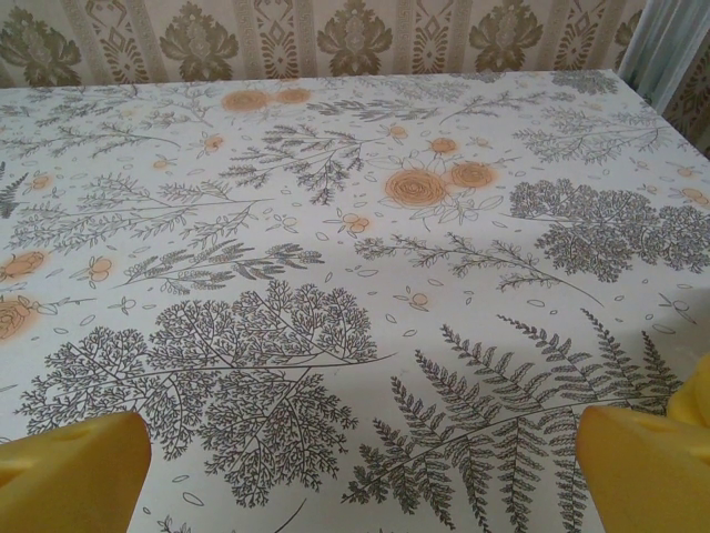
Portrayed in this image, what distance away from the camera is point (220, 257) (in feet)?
0.799

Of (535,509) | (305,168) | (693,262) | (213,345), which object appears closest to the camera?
(535,509)

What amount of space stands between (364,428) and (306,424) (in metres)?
0.024

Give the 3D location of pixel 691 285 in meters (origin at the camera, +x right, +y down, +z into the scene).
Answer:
(0.176, 0.010, 0.226)

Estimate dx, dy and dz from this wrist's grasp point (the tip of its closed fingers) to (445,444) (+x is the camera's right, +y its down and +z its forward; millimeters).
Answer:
(34, 36, 79)

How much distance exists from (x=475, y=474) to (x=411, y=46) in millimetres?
373

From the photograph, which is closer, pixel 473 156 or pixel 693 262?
pixel 693 262

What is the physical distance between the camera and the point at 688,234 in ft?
0.829

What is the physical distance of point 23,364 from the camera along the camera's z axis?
0.197 meters

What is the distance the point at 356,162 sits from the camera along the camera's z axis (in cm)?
30.4

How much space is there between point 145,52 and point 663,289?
0.442m

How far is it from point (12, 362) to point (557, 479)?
241 mm

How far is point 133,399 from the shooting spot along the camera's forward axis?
0.186m

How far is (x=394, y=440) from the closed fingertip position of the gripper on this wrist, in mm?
88

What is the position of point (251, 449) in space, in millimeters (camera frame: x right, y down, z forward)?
(-43, 73, 171)

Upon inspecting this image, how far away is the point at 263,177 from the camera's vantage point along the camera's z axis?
294 millimetres

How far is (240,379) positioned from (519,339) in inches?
5.15

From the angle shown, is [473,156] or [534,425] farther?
[473,156]

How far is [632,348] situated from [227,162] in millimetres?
269

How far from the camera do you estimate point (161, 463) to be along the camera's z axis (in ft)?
0.550

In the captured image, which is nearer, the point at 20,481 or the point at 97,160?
the point at 20,481

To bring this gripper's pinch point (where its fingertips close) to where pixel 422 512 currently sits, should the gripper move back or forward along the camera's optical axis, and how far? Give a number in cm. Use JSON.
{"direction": "forward", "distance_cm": 6.2}

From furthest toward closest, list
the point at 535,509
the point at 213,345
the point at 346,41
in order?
the point at 346,41
the point at 213,345
the point at 535,509

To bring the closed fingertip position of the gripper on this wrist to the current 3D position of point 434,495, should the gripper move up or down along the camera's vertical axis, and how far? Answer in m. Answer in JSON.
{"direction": "down", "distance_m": 0.049}

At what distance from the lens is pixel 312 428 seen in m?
0.177

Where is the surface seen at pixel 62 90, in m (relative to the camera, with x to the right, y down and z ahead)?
(-0.266, -0.158, 0.385)

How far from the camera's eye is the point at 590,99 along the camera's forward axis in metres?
0.367
